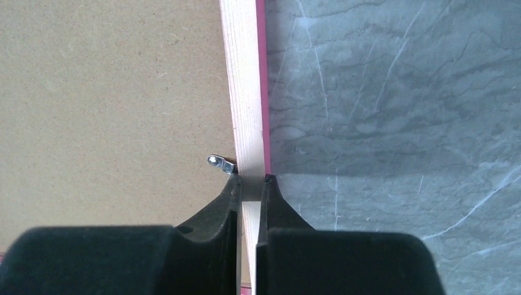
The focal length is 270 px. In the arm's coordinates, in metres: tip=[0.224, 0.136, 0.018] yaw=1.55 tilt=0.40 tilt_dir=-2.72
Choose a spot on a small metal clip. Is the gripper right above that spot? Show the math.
Small metal clip: at (217, 161)
Where the gripper would land: (259, 167)
Error right in the picture ≈ -0.025 m
Error up in the picture ≈ 0.002 m
Picture right, in the arm's axes = (cos(yaw), sin(yaw)) = (cos(1.55), sin(1.55)) = (0.021, 1.000)
Picture up, in the arm's axes = (-sin(yaw), cos(yaw)) = (-1.000, 0.021)
Move = error right × picture right + error up × picture up = -0.025 × (0.021, 1.000) + 0.002 × (-1.000, 0.021) = (-0.003, -0.025) m
Target = tip + move = (0.224, 0.136) + (-0.003, -0.025) = (0.221, 0.111) m
Distance to move = √((-0.003)² + (-0.025)²) = 0.025 m
Lined up (within 0.02 m)? 0.025 ≥ 0.02, so no
